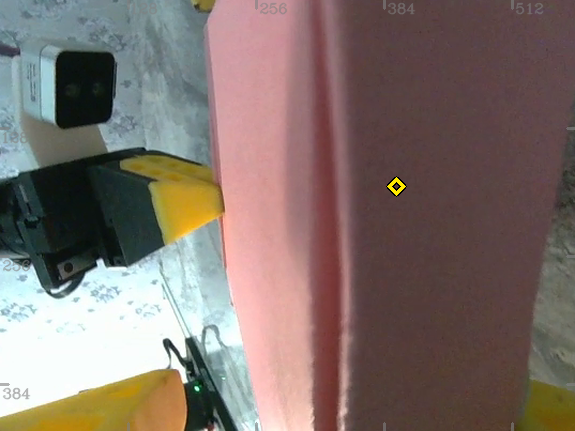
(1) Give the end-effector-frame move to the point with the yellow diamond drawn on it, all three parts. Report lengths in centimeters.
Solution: 0.9 cm right / 5.5 cm up / 2.2 cm back
